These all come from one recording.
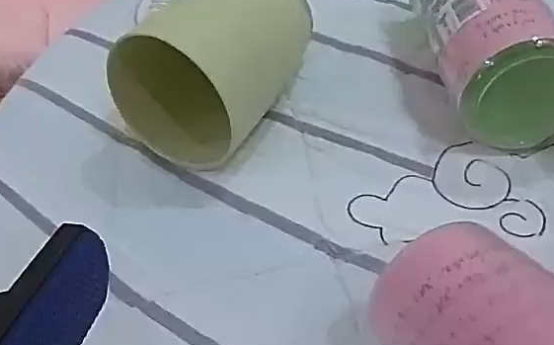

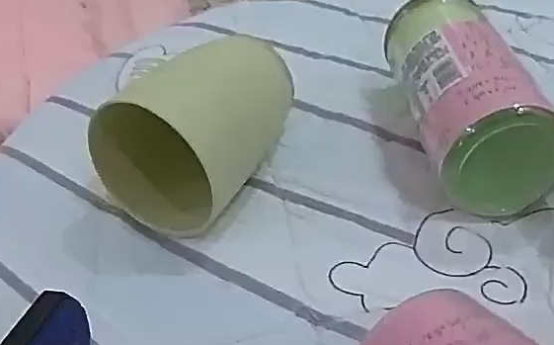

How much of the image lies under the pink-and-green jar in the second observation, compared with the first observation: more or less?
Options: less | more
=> less
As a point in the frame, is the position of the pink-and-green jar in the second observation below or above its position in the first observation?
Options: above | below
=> below
